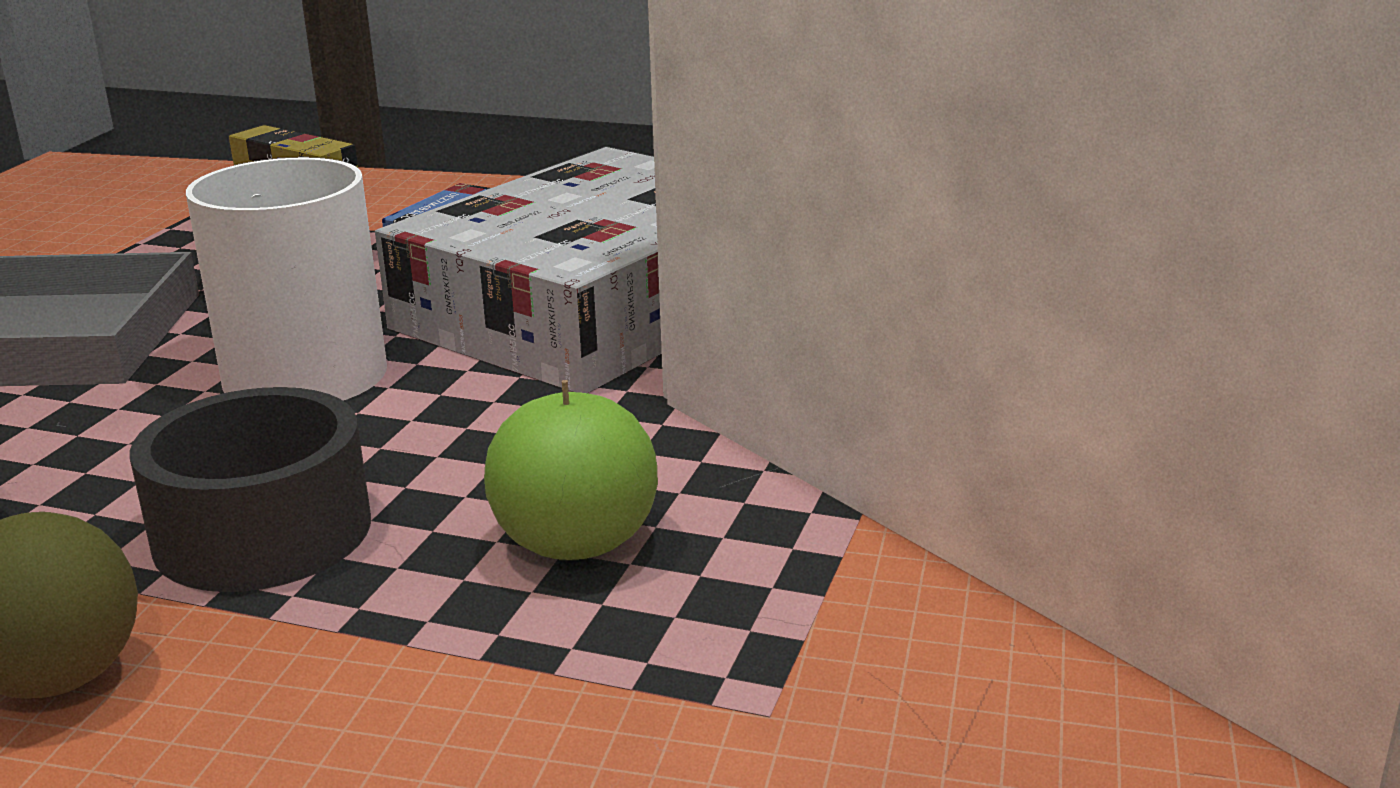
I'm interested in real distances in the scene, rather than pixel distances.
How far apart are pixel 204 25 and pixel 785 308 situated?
4075 millimetres

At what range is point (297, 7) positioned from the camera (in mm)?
4133

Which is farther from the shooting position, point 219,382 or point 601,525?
point 219,382

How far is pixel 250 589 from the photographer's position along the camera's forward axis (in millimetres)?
584

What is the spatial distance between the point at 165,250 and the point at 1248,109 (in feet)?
2.427

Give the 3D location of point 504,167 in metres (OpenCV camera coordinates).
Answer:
(-0.491, -0.569, 3.605)

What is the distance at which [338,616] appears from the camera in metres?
0.566

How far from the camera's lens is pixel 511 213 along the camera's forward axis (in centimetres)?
81.7

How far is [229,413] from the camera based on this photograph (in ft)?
2.090

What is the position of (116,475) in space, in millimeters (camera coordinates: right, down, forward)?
(-274, 38, 675)

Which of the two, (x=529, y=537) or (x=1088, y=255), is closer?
(x=1088, y=255)

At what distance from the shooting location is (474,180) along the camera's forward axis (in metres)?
1.077

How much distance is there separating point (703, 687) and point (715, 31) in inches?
10.87

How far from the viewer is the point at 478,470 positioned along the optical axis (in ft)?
2.200

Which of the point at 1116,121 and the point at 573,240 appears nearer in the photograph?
the point at 1116,121

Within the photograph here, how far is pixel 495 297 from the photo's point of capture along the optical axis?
0.754 m

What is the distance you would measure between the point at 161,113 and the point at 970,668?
13.467ft
